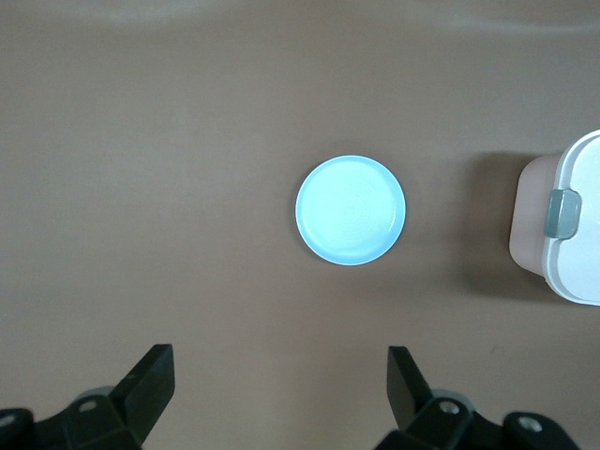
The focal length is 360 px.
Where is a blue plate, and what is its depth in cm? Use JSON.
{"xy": [351, 203], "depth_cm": 62.7}
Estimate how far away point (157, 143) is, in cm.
61.6
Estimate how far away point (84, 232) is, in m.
0.63
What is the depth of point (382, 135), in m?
0.62
